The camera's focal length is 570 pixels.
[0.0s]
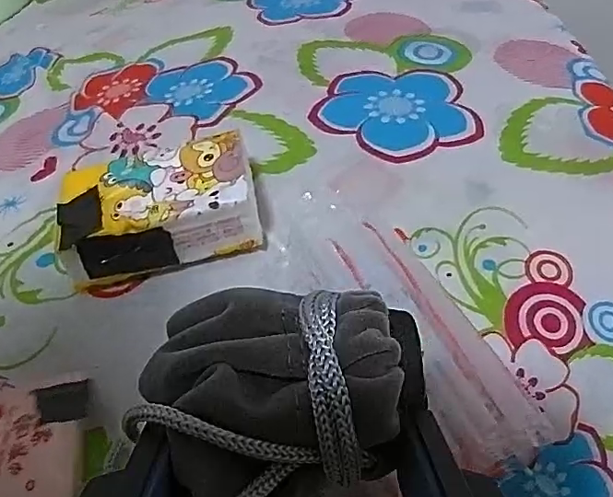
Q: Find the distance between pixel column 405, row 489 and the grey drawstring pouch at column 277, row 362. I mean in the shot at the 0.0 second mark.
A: 37 mm
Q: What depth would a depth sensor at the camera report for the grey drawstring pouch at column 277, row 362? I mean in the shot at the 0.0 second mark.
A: 110 mm
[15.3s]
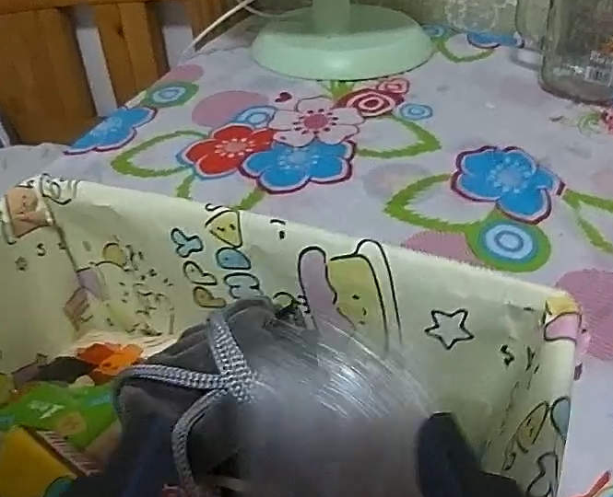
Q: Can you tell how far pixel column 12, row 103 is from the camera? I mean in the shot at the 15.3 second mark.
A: 876 mm
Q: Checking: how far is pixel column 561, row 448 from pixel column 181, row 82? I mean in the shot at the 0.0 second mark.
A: 270 mm
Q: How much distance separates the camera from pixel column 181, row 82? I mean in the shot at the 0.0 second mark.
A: 312 mm
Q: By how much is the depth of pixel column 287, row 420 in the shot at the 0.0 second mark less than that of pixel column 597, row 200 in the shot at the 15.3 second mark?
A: 230 mm
